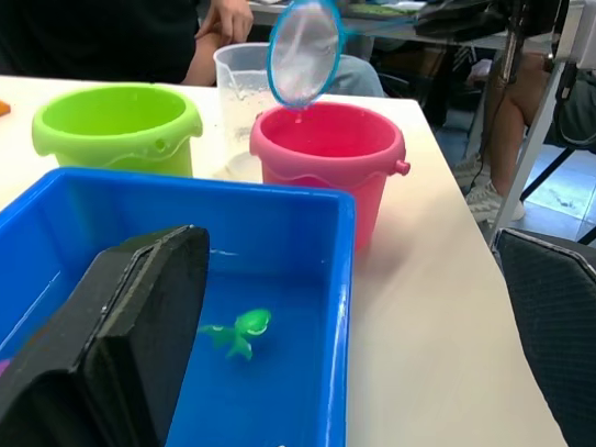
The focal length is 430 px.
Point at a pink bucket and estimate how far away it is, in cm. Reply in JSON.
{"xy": [332, 145], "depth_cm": 39.0}
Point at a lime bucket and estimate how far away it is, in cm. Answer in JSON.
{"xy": [146, 115], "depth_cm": 39.0}
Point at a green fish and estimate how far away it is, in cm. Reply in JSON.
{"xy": [250, 324], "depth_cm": 25.5}
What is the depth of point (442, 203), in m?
0.444
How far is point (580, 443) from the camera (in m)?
0.071
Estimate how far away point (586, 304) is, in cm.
6.9
